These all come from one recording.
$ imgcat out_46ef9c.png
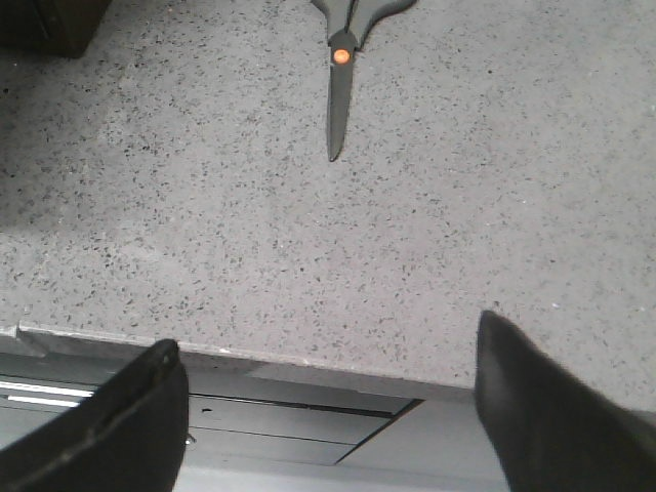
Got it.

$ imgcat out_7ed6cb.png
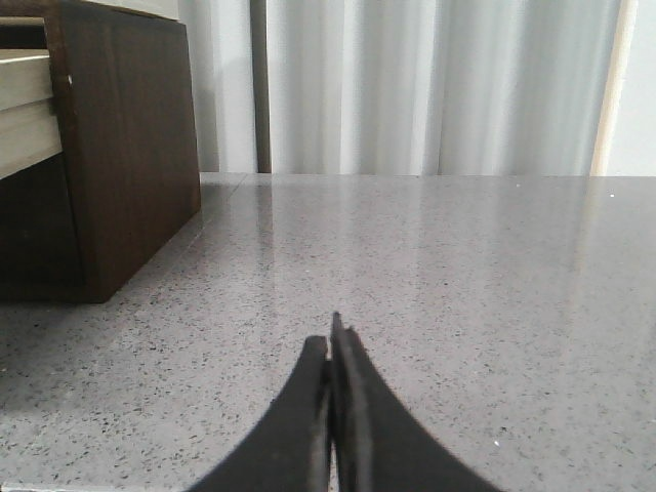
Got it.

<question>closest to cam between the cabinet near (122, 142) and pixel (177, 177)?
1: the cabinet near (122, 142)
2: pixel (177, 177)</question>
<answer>1: the cabinet near (122, 142)</answer>
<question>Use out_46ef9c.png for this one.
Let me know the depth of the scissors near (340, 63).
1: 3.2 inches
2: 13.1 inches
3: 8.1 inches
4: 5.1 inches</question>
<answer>2: 13.1 inches</answer>
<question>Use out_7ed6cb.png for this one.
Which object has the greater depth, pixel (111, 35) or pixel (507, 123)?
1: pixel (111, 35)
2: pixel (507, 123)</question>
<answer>2: pixel (507, 123)</answer>
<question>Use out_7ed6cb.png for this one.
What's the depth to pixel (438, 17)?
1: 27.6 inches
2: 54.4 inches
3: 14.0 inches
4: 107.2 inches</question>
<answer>1: 27.6 inches</answer>
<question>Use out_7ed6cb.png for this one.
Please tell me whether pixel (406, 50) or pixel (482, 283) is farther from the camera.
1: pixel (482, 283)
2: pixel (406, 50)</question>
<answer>2: pixel (406, 50)</answer>
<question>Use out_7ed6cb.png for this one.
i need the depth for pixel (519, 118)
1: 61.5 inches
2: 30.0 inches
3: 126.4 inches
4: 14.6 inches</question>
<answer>2: 30.0 inches</answer>
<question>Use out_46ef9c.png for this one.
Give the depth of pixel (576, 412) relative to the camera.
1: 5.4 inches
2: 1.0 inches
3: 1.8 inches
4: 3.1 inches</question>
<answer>4: 3.1 inches</answer>
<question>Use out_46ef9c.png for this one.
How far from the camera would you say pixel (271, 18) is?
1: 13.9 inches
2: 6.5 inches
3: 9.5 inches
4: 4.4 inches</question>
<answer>1: 13.9 inches</answer>
